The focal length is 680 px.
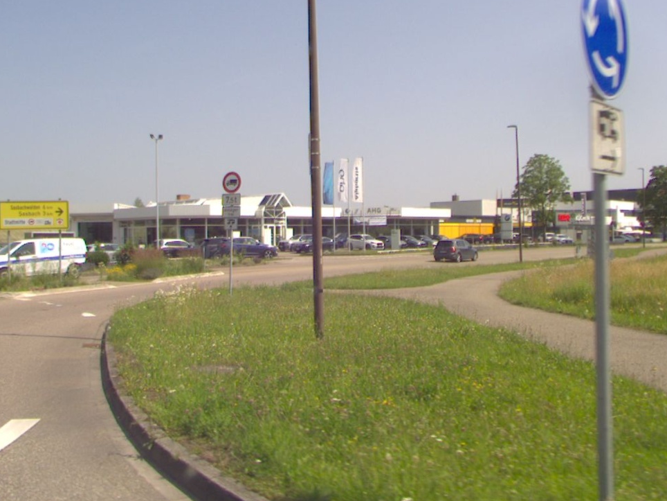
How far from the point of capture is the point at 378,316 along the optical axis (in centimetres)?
1313

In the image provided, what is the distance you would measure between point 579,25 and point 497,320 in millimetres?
10998

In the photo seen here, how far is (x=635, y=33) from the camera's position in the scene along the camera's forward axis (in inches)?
130

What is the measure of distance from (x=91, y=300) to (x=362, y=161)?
4190 centimetres

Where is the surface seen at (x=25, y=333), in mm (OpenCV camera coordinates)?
(-5209, 1349, 11206)

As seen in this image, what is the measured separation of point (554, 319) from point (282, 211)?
199 ft

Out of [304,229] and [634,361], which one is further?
[304,229]

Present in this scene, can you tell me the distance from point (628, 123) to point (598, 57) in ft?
1.23

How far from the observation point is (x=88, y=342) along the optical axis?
10.4m

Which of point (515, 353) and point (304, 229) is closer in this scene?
point (515, 353)

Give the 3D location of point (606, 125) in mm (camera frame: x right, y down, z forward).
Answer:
(1159, -514, 2958)

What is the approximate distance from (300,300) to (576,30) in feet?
45.7

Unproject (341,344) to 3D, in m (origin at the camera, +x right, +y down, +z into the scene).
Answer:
(0.08, 1.12, 8.48)

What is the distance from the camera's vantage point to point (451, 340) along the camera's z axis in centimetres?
969

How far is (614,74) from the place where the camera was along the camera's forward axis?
3.44 meters

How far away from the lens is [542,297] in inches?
678

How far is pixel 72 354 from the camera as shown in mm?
9191

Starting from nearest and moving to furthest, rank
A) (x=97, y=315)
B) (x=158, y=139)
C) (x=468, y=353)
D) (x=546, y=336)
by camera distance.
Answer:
(x=468, y=353) → (x=546, y=336) → (x=97, y=315) → (x=158, y=139)

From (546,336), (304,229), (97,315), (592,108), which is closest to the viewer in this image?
(592,108)

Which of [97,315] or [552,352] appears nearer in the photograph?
[552,352]

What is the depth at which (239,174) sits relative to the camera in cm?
1899

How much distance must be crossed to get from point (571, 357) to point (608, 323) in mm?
4880

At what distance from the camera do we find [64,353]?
9329mm
